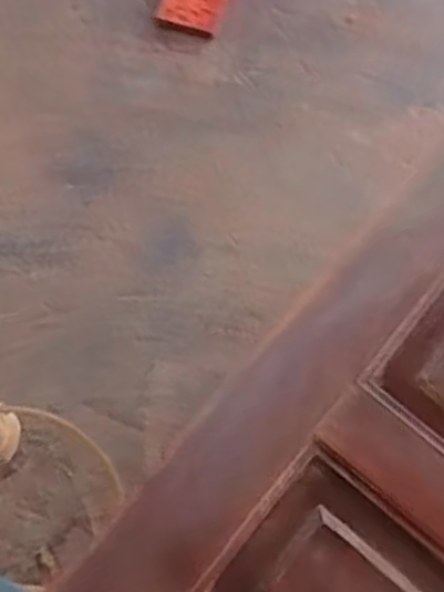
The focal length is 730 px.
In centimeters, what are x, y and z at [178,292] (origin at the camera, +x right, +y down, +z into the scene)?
(-8.5, -0.8, 141.2)

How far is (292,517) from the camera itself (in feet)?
2.12

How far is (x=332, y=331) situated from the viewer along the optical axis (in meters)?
0.69

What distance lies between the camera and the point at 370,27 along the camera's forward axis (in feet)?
5.25

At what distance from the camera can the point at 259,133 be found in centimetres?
151.7

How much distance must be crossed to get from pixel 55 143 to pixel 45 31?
0.28 m

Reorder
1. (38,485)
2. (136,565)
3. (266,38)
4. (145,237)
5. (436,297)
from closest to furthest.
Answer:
(136,565) → (436,297) → (38,485) → (145,237) → (266,38)

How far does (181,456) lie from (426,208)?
345mm

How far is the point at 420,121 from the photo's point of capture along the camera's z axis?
4.958 feet

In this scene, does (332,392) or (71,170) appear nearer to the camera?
(332,392)

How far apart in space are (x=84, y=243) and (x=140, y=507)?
87.0 centimetres

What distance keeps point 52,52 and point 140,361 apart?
71.5 cm

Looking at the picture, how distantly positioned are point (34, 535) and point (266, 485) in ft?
2.58

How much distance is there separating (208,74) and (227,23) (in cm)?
13.8

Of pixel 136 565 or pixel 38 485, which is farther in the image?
pixel 38 485

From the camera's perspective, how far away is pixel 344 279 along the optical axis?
70.2 cm

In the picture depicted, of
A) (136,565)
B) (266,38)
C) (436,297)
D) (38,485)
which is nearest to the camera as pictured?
(136,565)

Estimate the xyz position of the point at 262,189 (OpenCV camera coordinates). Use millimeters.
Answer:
(82, -218, 1477)

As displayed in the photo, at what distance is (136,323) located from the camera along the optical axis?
4.571 ft

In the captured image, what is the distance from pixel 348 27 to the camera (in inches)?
62.56

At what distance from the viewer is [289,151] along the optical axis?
1.51 metres

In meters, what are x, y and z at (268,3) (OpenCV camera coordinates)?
(0.104, -0.661, 1.621)

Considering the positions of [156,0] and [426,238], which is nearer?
[426,238]
